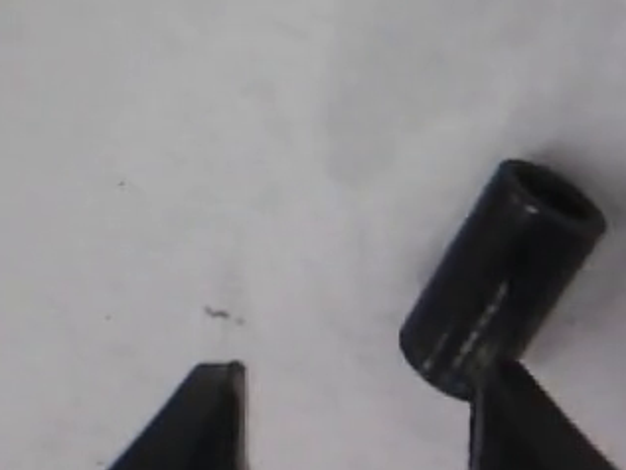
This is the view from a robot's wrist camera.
**will need to grip the black sleeve located at (506, 279), how wide is it**
0.018 metres

**At what distance from the camera does the black sleeve located at (506, 279) appear?
(1) 0.195 metres (2) 0.275 metres (3) 0.099 metres (4) 0.139 metres**
(4) 0.139 metres

**How long would the black sleeve located at (506, 279) be if I held it up to a ruler?
(1) 0.020 metres (2) 0.037 metres**
(2) 0.037 metres

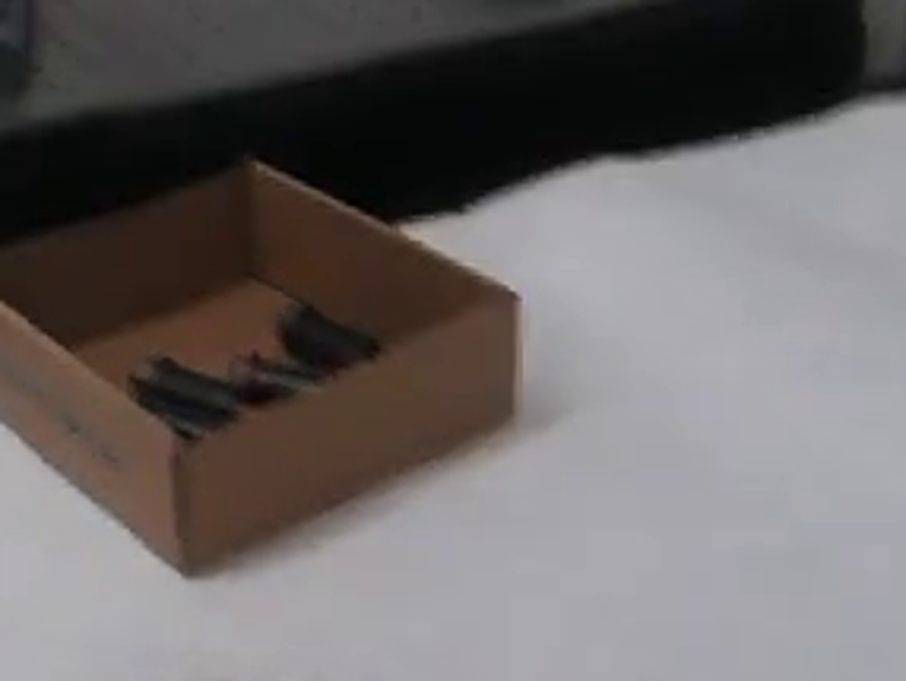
**will need to grip the box located at (356, 429), how wide is it
(1) 1.816 metres (2) 0.382 metres (3) 0.833 metres (4) 0.175 metres**
(4) 0.175 metres

**At what distance from the camera does the box located at (356, 429) appear?
(1) 1.832 metres (2) 0.509 metres (3) 0.965 metres (4) 3.479 metres**
(2) 0.509 metres

